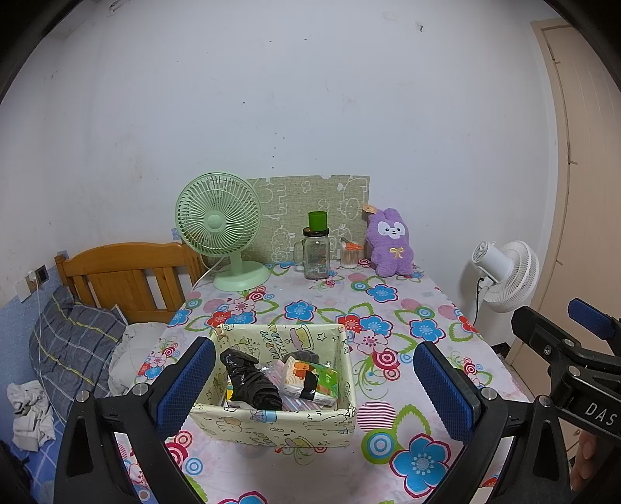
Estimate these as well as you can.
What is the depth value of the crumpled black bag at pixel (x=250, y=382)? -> The depth is 0.26 m.
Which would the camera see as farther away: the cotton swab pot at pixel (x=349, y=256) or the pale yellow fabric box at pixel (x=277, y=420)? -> I think the cotton swab pot.
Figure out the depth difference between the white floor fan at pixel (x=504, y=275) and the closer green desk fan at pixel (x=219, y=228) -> 0.14 m farther.
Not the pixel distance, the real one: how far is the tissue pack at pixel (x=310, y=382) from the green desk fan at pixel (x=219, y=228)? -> Roughly 0.40 m in a straight line.
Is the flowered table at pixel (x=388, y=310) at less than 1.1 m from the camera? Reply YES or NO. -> YES.
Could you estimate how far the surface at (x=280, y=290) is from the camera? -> Estimated at 0.64 m.
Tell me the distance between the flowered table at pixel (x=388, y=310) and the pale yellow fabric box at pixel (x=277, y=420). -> Roughly 0.39 m in a straight line.
